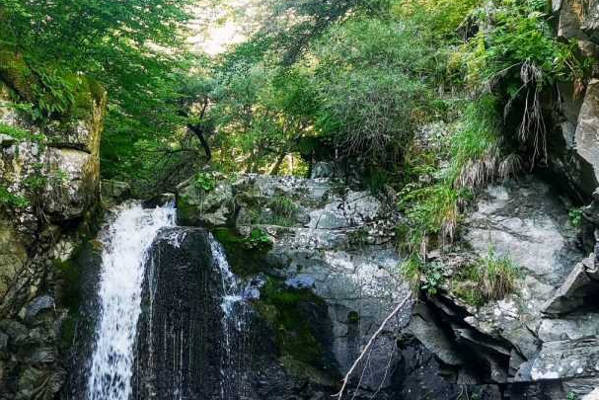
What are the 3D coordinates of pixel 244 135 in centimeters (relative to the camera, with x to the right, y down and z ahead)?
(-127, -146, 1549)

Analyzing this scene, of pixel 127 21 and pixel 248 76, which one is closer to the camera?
pixel 127 21

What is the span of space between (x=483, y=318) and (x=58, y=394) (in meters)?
6.51

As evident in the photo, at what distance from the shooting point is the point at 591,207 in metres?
8.33

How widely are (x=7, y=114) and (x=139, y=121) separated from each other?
4306 mm

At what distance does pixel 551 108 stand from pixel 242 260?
5641mm

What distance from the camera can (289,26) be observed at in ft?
54.9

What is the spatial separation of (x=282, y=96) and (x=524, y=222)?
6.23m

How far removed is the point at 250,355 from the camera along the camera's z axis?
11007 mm

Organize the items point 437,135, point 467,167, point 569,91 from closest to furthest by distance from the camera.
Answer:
point 569,91 < point 467,167 < point 437,135

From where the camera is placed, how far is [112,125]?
48.1 feet

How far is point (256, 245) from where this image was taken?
40.1ft

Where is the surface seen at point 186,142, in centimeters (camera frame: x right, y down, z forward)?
(-319, -160, 1887)

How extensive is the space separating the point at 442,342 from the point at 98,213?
21.5 feet

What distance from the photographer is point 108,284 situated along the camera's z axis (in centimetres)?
1137

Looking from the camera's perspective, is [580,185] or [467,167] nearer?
[580,185]

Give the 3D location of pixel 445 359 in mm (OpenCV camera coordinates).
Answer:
(2233, 2440, 10399)

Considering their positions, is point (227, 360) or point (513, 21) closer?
point (513, 21)

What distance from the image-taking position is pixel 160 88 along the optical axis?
14.8 metres

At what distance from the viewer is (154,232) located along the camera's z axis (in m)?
12.2

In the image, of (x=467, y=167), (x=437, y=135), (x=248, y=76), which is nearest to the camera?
(x=467, y=167)

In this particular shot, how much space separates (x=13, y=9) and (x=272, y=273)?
592cm

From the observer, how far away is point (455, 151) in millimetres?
10989
